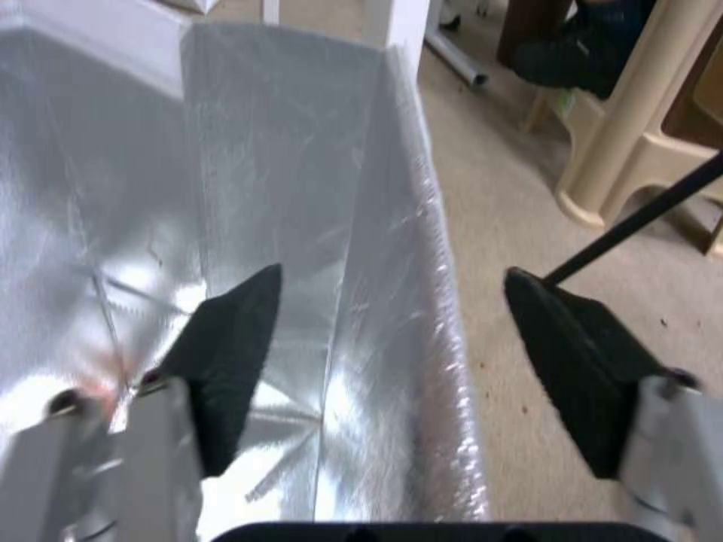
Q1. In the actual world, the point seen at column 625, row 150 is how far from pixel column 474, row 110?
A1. Straight line: 14.5 inches.

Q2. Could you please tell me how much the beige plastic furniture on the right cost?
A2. Can't tell from the photo.

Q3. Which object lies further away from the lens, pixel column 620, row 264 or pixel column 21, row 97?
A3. I think pixel column 620, row 264.

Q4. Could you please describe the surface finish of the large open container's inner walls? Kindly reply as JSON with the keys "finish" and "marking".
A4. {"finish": "shiny, silvery and reflective", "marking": "creases and fold lines"}

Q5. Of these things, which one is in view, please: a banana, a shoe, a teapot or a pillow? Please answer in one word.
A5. Shoe

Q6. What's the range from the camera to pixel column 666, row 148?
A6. I'd estimate 25.7 inches.

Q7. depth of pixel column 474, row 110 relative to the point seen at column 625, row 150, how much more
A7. 10.7 inches.

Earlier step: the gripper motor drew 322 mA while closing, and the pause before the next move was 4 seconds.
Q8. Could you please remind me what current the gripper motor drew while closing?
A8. The gripper motor drew 322 mA while closing.

